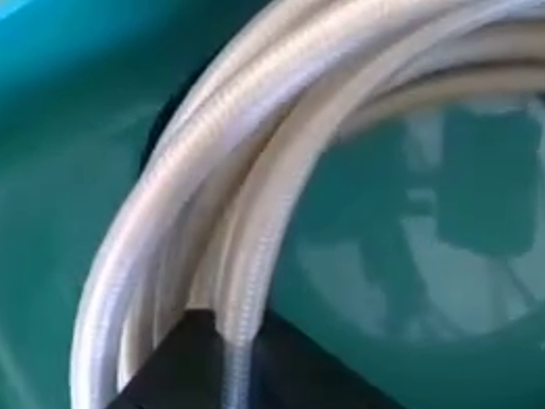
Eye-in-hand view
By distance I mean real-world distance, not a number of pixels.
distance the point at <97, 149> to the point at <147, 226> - 6 cm.
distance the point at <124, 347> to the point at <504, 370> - 9 cm.
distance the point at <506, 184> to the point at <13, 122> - 10 cm.
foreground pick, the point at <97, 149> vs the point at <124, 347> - The point at <124, 347>.
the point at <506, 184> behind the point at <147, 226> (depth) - 5 cm.
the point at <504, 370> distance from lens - 15 cm.
